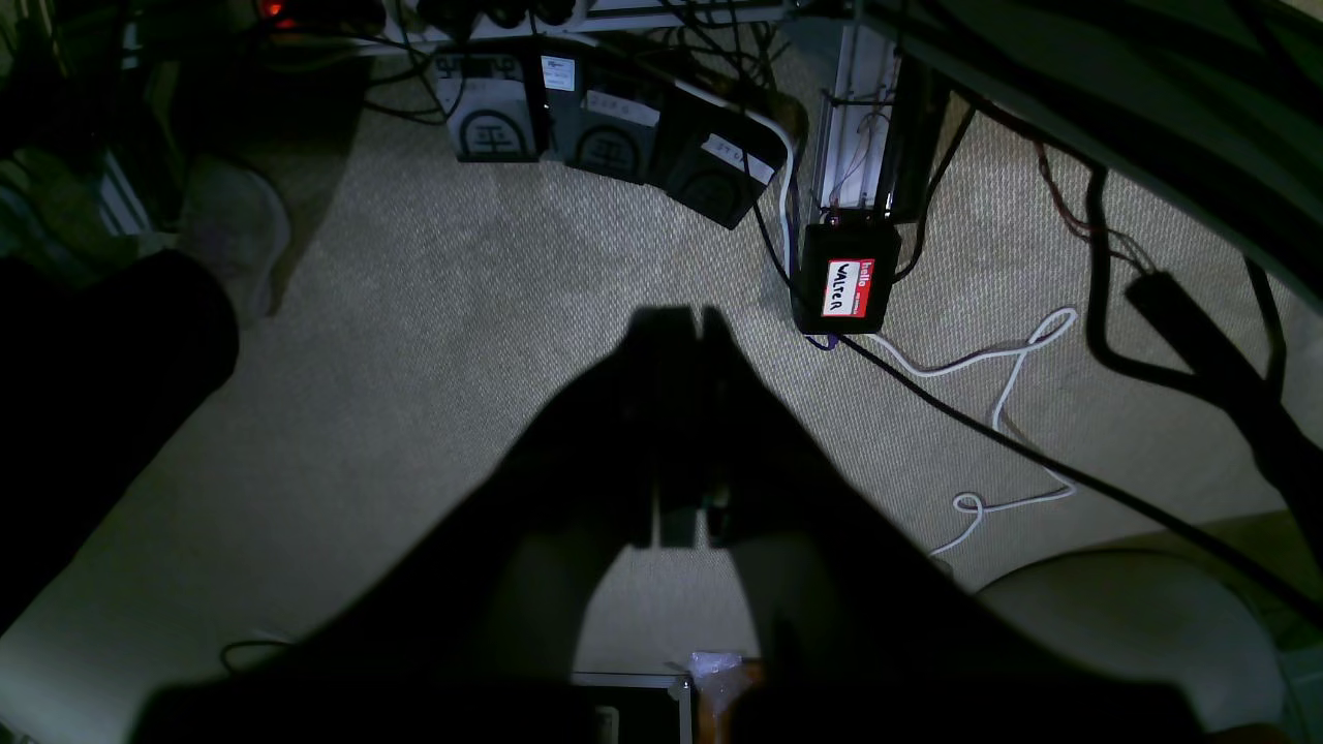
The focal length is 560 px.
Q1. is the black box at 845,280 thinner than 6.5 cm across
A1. no

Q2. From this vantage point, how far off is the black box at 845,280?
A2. I'd say 570 mm.

